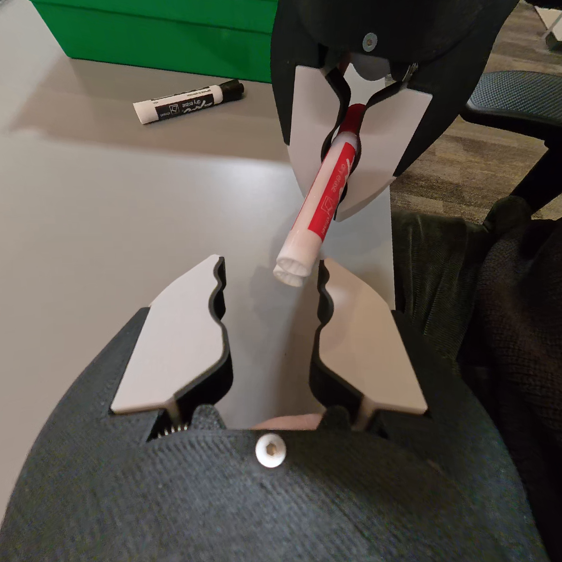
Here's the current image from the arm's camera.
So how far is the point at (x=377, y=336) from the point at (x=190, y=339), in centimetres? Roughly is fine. 6
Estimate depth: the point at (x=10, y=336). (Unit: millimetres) 172
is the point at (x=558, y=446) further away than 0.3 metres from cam No
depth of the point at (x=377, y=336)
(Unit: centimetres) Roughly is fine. 8
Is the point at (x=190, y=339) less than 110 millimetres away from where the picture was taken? Yes
